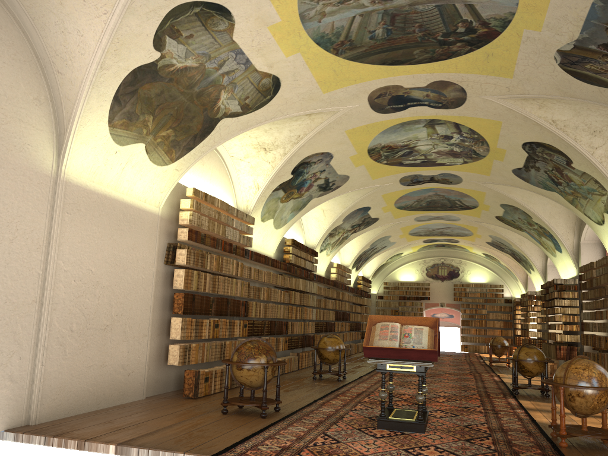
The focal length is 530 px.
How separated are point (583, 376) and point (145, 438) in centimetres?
688

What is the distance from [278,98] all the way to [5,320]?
23.9 ft

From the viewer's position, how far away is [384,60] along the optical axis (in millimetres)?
11465

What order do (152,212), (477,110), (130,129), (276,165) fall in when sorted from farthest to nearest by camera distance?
(276,165)
(477,110)
(152,212)
(130,129)

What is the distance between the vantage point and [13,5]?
8008 mm

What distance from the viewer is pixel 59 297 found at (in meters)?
8.89

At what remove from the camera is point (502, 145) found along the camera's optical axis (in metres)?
15.6

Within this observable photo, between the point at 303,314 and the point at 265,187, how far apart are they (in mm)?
7143

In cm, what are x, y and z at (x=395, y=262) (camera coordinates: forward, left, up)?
(4024, -697, -180)

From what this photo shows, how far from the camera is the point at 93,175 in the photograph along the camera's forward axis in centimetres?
970

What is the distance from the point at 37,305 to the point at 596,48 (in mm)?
10411

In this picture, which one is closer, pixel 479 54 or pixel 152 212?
pixel 479 54

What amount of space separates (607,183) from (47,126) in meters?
13.1

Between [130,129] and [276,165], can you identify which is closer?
[130,129]

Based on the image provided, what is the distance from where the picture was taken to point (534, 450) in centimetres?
794

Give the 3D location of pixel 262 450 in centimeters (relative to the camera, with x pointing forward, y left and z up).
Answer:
(729, 58, -293)

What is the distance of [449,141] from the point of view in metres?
16.2

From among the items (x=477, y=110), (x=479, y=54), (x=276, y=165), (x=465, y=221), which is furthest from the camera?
(x=465, y=221)

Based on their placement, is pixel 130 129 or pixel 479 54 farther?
pixel 479 54

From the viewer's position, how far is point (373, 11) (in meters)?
9.66

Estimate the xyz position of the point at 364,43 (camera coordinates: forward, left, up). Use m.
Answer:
(10.71, -1.23, 3.98)

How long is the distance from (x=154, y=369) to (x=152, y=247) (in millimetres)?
2764

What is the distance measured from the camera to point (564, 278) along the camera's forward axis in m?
23.1
